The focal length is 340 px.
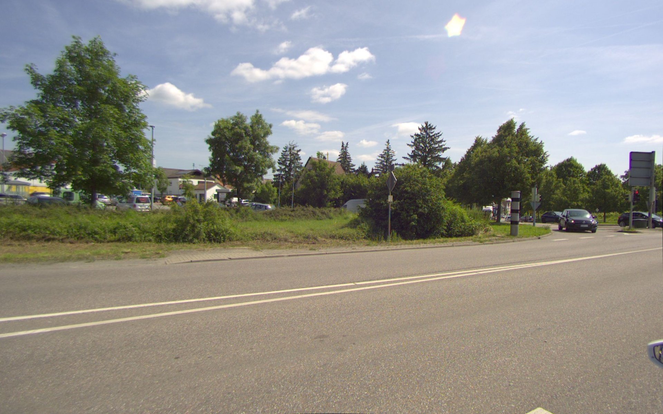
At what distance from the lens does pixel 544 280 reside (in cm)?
721

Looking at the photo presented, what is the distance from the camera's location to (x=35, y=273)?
6899mm

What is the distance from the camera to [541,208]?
7864 centimetres

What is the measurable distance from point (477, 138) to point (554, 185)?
154 feet

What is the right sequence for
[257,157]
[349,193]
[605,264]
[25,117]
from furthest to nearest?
[349,193]
[257,157]
[25,117]
[605,264]

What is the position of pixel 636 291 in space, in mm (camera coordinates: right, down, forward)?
(5615, 1468, 6303)

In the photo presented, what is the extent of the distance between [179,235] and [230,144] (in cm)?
1241

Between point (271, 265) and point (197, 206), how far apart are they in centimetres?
705

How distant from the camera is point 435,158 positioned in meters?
64.4

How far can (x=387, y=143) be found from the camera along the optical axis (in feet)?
235

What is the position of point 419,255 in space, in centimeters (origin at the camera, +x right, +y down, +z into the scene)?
(259, 135, 1034)

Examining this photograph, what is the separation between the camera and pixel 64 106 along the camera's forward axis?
16.9 metres

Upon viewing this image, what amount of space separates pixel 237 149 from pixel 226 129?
254 centimetres

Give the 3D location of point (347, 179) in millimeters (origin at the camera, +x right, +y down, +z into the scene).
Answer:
(2085, -4445, 52365)

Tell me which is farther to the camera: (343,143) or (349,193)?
(343,143)

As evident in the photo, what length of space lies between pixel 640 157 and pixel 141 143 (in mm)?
37933

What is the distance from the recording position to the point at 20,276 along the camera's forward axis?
6.55m

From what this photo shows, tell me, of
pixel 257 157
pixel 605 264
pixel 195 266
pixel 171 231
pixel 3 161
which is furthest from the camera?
pixel 257 157

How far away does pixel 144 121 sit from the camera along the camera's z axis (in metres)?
20.3

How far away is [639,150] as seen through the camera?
2908cm

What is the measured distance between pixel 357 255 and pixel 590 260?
6833 mm

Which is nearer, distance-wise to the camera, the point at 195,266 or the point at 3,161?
the point at 195,266

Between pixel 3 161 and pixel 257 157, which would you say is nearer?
pixel 3 161
